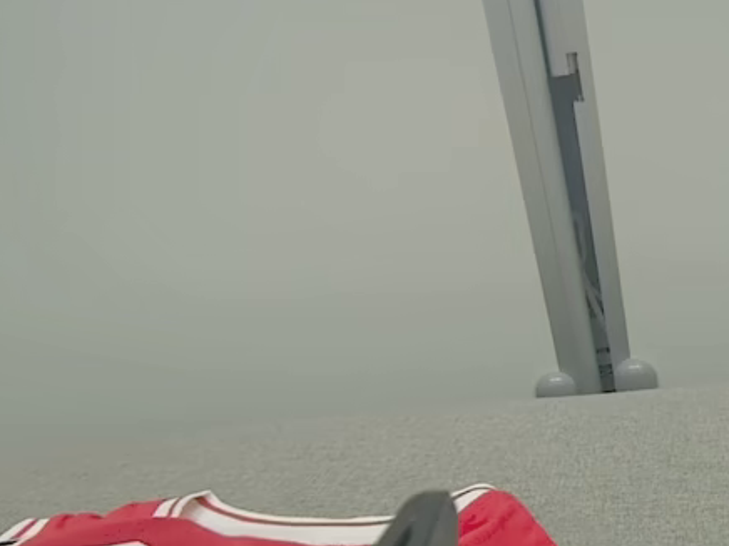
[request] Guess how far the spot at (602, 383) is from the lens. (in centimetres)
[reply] Estimated at 74.4 centimetres.
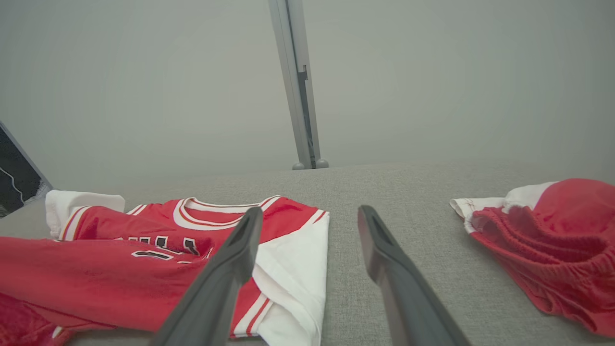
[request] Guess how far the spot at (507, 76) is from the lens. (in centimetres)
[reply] Estimated at 55.9 centimetres.
